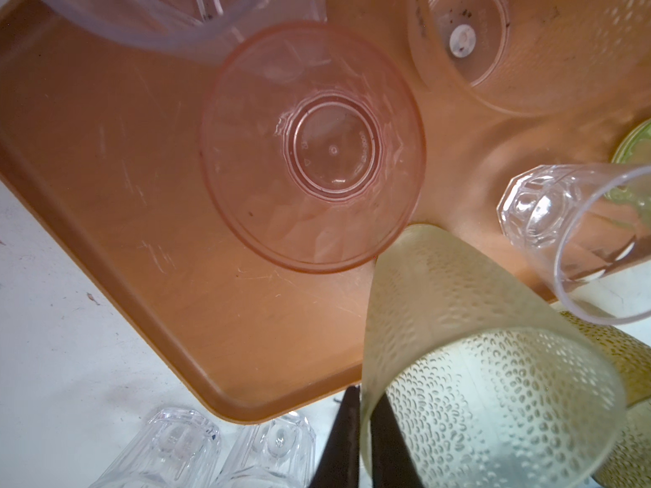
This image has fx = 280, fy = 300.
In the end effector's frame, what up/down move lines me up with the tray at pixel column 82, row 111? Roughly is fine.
up: 0.08 m
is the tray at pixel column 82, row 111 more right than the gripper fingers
no
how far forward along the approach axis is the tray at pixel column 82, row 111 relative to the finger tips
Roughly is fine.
approx. 0.11 m
